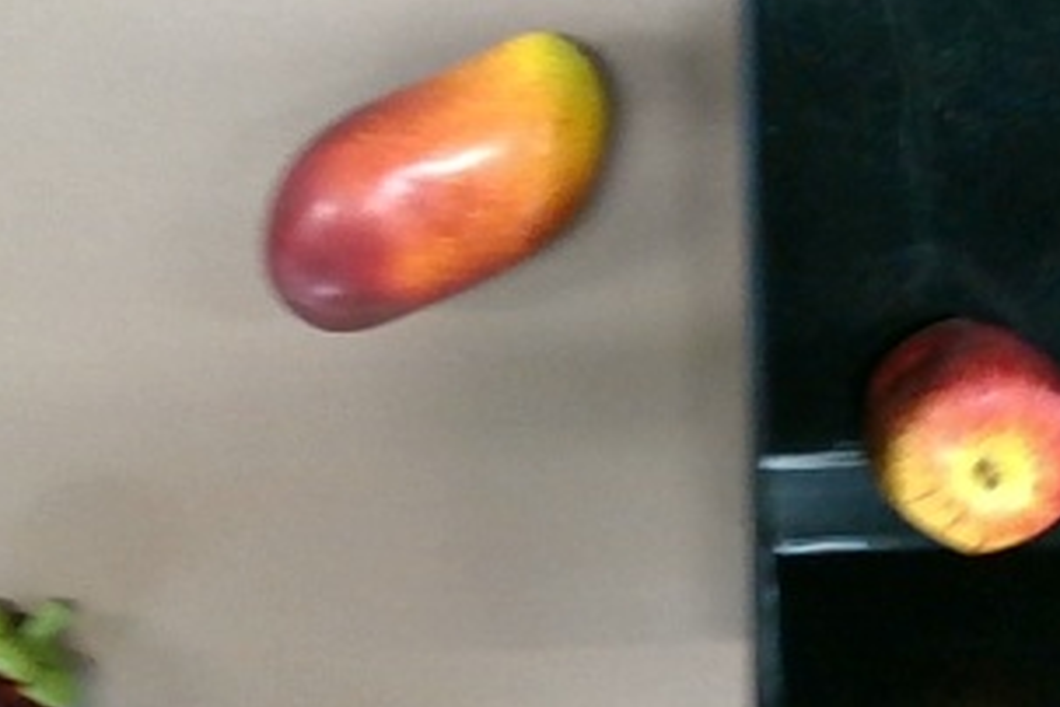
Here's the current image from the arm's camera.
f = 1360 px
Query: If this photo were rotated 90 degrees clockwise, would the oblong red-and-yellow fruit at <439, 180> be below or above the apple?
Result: above
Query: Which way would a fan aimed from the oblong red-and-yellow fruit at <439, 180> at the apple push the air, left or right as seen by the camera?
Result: right
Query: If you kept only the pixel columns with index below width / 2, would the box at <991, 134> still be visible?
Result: no
